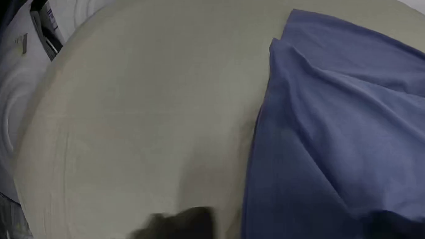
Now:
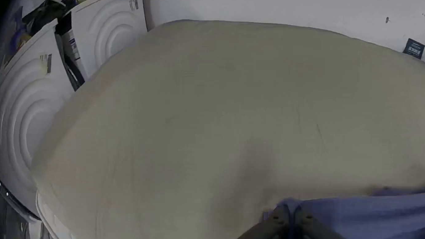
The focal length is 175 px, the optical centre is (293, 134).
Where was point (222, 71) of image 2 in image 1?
[195, 11]
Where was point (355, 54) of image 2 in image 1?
[388, 10]
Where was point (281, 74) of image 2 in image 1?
[283, 15]
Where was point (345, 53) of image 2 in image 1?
[375, 5]
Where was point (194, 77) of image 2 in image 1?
[156, 23]
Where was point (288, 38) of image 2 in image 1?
out of view
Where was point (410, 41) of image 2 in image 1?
out of view
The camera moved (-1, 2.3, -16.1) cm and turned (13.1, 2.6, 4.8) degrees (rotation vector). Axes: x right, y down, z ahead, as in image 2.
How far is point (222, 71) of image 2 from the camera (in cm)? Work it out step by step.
Same point in image 1: (195, 11)
Lens distortion: too large to triangulate
Depth by eye ≈ 42.4 cm
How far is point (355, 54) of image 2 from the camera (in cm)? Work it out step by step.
Same point in image 1: (388, 10)
Lens distortion: too large to triangulate
Depth by eye ≈ 68.7 cm
